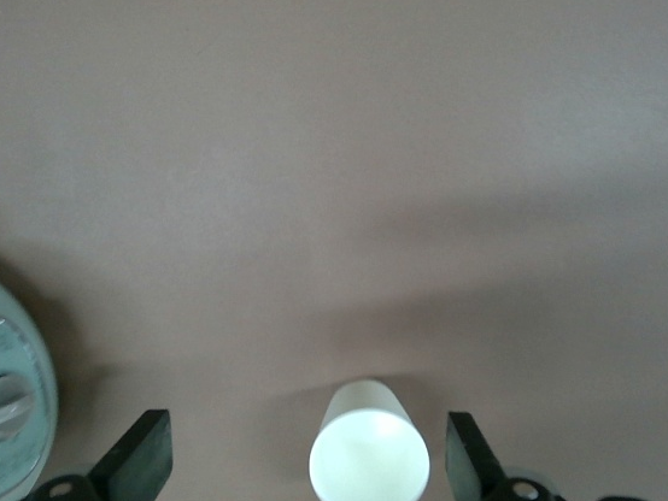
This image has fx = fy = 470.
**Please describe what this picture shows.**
A white, cup-like object stands between the two black fingers of a gripper on a plain greyish-beige surface, with part of a round, pale green object visible at the left edge.

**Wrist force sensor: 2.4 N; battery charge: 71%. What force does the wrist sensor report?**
2.4 N

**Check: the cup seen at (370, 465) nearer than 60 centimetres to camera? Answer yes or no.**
Yes.

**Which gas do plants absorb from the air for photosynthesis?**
Carbon dioxide

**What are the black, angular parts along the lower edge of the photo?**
The gripper's fingers

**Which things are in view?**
A white cup-like object, two black gripper fingers and part of a round, pale green object are in view.

